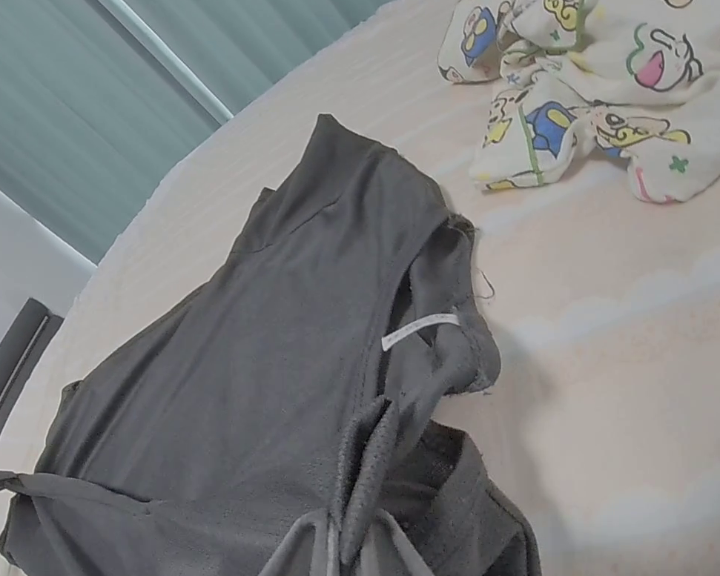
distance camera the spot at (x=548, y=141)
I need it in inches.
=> 7.6 in
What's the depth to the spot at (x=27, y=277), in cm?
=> 195.4 cm
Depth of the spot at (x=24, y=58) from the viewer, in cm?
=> 129.2 cm
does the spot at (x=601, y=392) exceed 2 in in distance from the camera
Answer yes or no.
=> yes
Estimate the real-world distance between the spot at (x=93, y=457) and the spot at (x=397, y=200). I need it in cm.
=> 34.1 cm
